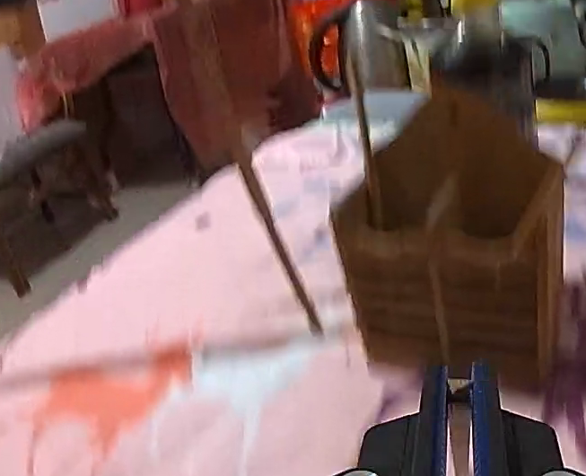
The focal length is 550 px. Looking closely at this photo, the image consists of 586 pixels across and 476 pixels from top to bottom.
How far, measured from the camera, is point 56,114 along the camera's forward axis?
6.874ft

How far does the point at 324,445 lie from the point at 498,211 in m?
0.202

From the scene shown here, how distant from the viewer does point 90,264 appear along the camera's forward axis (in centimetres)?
198.6

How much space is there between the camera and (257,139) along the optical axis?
230.4 centimetres

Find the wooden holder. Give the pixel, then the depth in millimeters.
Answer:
(461, 246), 325 millimeters

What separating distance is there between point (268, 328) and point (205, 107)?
1635mm

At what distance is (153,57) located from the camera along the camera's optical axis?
1.902 meters

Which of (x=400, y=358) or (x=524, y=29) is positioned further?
(x=524, y=29)

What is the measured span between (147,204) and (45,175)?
19.26 inches

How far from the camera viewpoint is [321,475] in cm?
34.5

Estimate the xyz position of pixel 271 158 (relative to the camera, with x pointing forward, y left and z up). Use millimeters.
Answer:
(867, 36, 123)

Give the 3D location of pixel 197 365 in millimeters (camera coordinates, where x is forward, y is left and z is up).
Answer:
(479, 88, -110)

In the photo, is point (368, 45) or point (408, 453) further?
point (368, 45)

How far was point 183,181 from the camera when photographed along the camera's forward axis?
2425 mm

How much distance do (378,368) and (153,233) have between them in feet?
1.426

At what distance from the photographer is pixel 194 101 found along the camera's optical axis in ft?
6.396

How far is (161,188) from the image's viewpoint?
7.986 ft

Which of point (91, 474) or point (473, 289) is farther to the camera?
point (91, 474)
